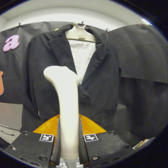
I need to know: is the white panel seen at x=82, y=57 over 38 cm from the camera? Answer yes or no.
no

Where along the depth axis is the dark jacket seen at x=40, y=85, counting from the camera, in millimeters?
Depth: 196 mm.

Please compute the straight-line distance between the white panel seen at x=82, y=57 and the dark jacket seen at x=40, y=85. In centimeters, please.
I'd say 17.5 cm.

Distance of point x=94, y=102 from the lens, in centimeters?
Estimated at 26.6 cm.

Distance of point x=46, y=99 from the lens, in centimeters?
Depth: 20.3 cm.

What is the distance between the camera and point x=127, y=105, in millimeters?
755 mm or so.

